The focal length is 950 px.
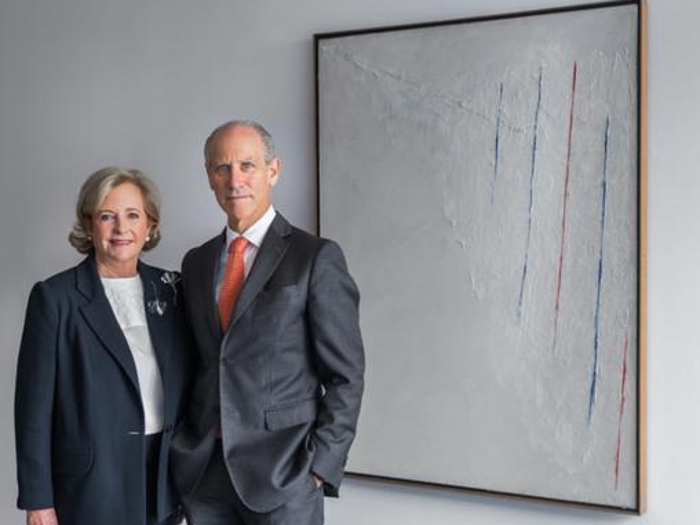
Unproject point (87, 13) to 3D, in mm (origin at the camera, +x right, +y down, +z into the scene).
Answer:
(-876, -833, 3140)

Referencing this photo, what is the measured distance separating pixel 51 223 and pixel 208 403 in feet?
4.62

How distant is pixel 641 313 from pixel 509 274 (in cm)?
34

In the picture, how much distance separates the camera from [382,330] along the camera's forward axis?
2602 mm

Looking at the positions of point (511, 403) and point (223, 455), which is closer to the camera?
point (223, 455)

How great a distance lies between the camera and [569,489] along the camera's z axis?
2.37m

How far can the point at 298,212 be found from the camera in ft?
9.03

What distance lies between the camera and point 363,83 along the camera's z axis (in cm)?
261

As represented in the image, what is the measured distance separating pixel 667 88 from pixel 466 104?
50 cm

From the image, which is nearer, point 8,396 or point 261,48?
point 261,48

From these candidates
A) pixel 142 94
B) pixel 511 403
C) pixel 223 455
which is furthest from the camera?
pixel 142 94

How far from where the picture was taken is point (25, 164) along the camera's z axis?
3.28 metres

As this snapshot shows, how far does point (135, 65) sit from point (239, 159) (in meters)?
1.17

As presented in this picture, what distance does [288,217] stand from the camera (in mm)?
2765

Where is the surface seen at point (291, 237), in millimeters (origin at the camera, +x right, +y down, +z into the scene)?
(-132, -56, 2129)

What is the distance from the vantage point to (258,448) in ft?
6.63

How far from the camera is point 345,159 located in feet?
8.66

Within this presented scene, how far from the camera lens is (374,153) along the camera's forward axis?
260cm

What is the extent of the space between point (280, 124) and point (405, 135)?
1.38 ft

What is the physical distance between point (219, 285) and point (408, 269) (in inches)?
24.2

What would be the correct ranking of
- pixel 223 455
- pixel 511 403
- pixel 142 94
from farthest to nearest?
pixel 142 94 > pixel 511 403 > pixel 223 455

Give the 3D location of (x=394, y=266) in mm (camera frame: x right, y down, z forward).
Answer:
(122, 11, 2582)
